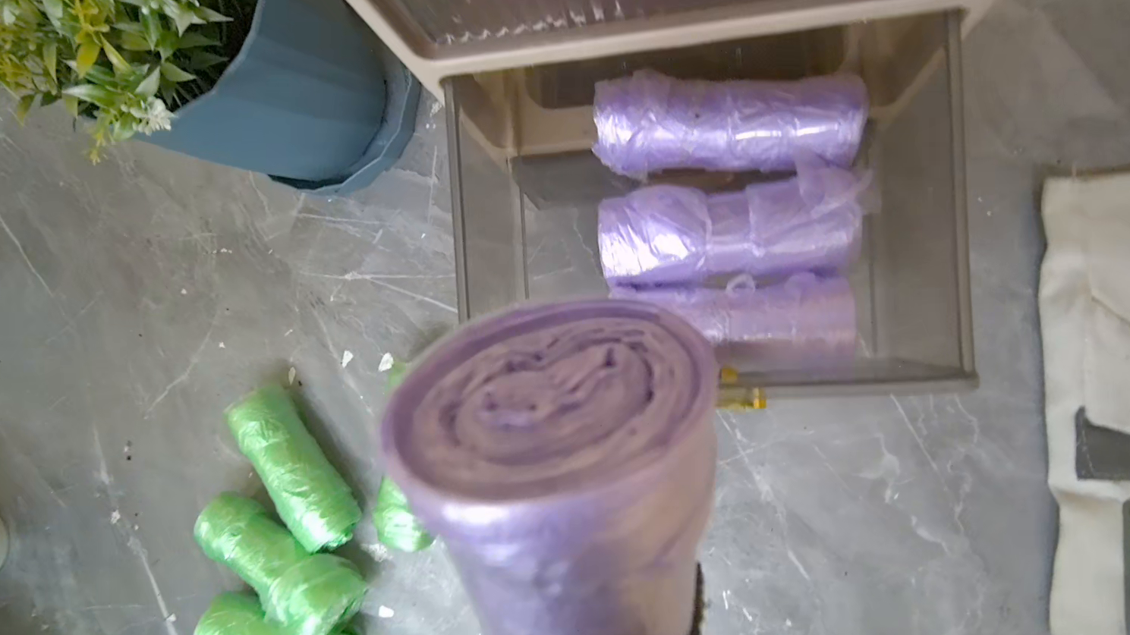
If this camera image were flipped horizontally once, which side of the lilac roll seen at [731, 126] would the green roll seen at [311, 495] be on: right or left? right
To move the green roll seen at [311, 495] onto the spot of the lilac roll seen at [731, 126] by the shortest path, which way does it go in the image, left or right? right
